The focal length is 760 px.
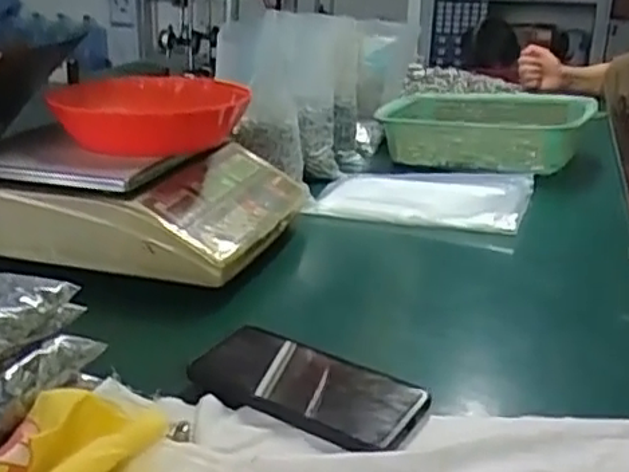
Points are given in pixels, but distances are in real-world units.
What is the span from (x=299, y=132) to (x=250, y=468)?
62.7cm

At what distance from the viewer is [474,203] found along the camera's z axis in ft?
3.10

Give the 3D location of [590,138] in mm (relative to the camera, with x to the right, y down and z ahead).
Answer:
(371, -131, 1049)

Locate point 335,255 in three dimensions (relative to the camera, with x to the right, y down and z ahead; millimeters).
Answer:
(25, 23, 896)

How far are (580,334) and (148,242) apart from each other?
381 millimetres

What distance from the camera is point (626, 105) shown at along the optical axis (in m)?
1.48

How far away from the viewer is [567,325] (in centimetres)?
67.2

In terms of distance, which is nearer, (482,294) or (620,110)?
(482,294)

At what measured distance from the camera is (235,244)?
72.3cm

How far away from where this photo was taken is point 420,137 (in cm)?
111.7

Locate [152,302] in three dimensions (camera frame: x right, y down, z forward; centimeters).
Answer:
(-15.4, 6.3, 71.8)

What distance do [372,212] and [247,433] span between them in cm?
45.3

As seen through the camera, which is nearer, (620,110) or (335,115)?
(335,115)

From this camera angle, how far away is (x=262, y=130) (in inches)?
36.89

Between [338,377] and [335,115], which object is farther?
[335,115]

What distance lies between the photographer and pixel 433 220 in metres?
0.89

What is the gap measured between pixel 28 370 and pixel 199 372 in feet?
0.40

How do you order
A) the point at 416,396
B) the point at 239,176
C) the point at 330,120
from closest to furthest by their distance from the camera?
the point at 416,396 < the point at 239,176 < the point at 330,120

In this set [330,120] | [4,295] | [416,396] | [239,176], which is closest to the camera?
[4,295]

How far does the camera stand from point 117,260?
694 millimetres

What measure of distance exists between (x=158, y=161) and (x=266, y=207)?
0.13 metres

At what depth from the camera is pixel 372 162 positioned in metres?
1.20

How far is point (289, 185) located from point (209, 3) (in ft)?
2.64
